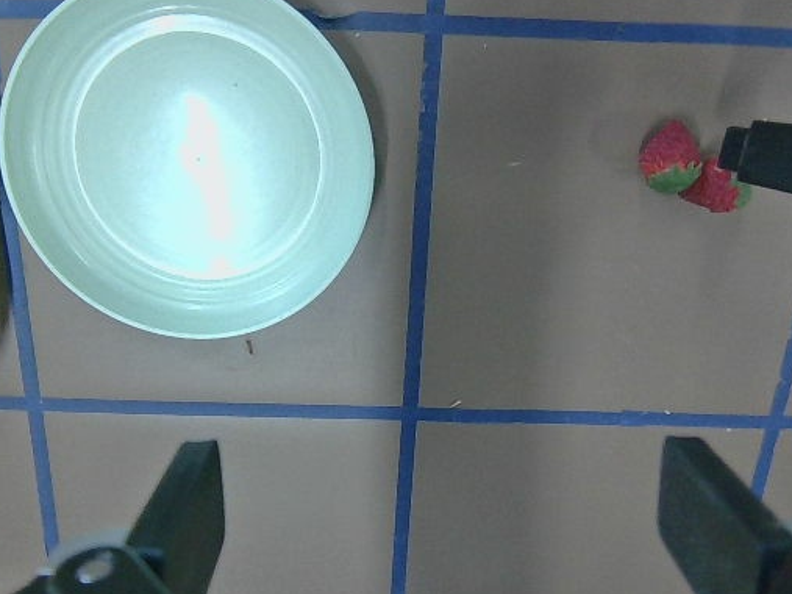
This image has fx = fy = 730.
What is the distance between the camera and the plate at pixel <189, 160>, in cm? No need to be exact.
40 cm
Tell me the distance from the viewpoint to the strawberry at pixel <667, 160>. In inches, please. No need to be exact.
15 in
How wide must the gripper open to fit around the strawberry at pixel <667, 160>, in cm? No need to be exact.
3 cm
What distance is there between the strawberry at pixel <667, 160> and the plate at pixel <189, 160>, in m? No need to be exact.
0.26 m
